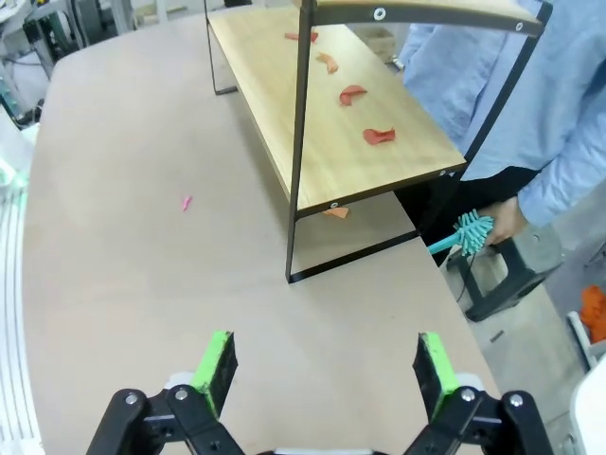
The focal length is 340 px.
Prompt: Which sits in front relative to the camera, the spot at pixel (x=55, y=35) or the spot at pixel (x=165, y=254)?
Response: the spot at pixel (x=165, y=254)

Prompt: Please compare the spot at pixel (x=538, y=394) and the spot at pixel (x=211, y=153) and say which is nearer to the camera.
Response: the spot at pixel (x=211, y=153)

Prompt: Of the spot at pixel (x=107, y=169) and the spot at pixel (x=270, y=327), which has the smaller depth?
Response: the spot at pixel (x=270, y=327)

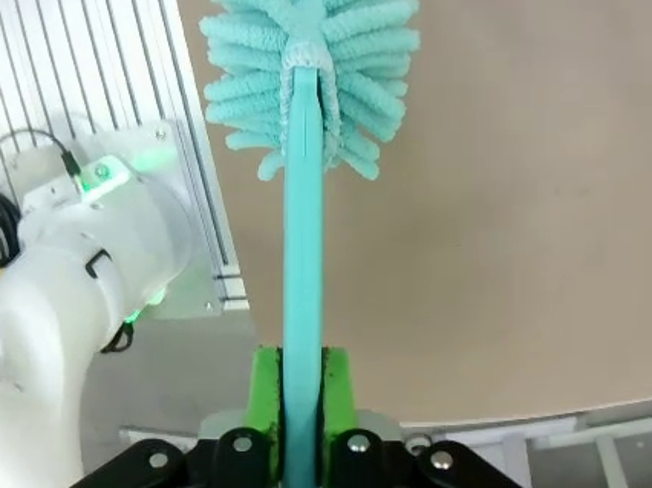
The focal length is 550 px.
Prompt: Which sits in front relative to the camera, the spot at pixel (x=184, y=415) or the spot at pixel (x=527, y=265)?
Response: the spot at pixel (x=527, y=265)

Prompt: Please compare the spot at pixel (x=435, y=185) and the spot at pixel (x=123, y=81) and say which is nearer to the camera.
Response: the spot at pixel (x=435, y=185)

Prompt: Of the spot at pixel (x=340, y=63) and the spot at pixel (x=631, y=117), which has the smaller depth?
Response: the spot at pixel (x=340, y=63)

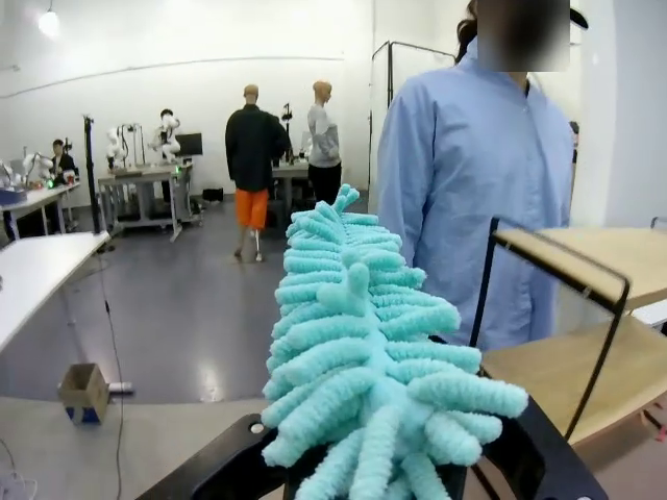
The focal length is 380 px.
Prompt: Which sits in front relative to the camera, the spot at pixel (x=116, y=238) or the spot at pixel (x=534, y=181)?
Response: the spot at pixel (x=534, y=181)

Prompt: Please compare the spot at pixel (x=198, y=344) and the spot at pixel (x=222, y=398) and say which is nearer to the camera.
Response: the spot at pixel (x=222, y=398)

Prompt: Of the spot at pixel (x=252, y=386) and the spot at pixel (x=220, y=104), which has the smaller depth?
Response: the spot at pixel (x=252, y=386)

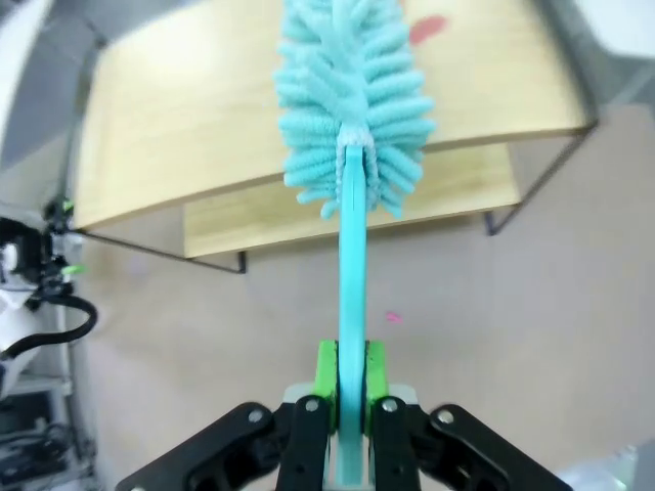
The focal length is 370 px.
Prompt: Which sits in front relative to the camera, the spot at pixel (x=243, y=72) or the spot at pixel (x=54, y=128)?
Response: the spot at pixel (x=243, y=72)

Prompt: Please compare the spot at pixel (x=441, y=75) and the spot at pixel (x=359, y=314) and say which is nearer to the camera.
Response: the spot at pixel (x=359, y=314)

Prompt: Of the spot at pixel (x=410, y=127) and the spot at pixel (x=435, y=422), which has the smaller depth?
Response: the spot at pixel (x=435, y=422)

